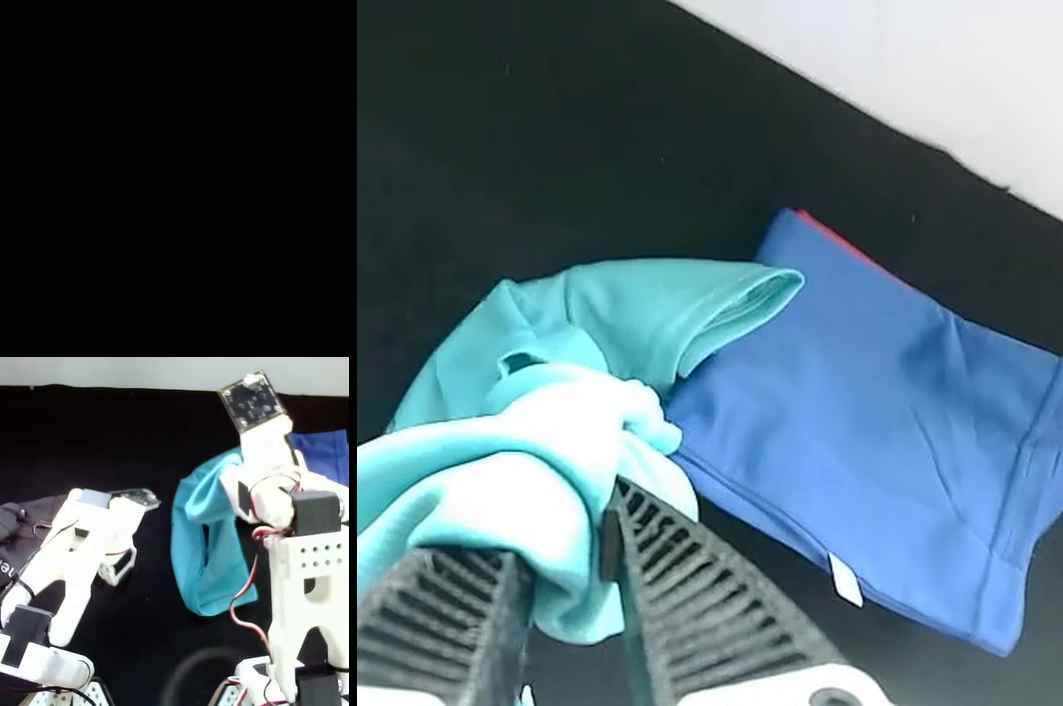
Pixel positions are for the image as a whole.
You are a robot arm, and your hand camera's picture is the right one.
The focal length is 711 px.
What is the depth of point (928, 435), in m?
0.34
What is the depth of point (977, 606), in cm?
30.4
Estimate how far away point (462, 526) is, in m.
0.11
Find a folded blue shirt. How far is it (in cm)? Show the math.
Position in the image: (895, 455)
Opposite edges: (726, 346), (1052, 521)
Span in pixels = sqrt((1052 - 726)^2 + (521 - 346)^2) = 370 px
Actual span: about 17.2 cm
Distance from the camera = focal length * actual span / span in pixels = 711 * 17.2 / 370 = 33.1 cm
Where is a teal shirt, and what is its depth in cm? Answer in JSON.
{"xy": [534, 455], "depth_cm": 12.3}
